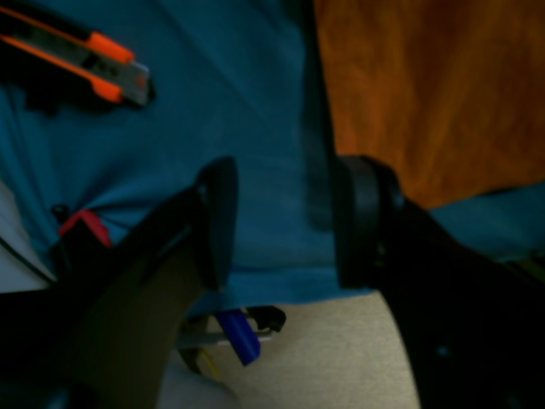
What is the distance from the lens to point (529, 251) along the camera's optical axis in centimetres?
14.9

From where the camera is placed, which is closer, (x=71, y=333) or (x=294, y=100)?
(x=71, y=333)

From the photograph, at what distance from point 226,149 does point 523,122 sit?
151mm

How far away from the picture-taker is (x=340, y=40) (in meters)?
0.151

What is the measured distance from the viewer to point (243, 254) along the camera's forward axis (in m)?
0.196

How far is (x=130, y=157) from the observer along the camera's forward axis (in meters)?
0.196

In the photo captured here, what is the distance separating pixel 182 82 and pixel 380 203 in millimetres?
143

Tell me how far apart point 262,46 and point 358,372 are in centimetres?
115.0

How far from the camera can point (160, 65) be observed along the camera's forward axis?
178mm

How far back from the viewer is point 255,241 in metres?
0.191

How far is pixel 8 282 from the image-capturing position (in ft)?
0.840

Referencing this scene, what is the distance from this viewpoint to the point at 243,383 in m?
1.178

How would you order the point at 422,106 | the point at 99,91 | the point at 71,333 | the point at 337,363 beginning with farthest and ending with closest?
1. the point at 337,363
2. the point at 99,91
3. the point at 422,106
4. the point at 71,333

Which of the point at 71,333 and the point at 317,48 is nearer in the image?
the point at 71,333

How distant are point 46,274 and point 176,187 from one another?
0.136 m

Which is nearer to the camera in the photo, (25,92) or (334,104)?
(334,104)

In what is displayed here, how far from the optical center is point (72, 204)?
0.703 ft

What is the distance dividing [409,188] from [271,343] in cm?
107.9

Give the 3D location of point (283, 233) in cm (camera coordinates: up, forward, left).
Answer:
(-1.7, 18.5, -0.7)

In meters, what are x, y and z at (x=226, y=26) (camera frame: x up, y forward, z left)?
(0.093, 0.164, 0.023)

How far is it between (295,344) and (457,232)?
1.045 metres

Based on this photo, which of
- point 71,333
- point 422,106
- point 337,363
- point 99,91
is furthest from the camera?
point 337,363

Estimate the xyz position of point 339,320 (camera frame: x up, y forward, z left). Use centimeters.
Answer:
(-39.2, 102.3, -22.9)
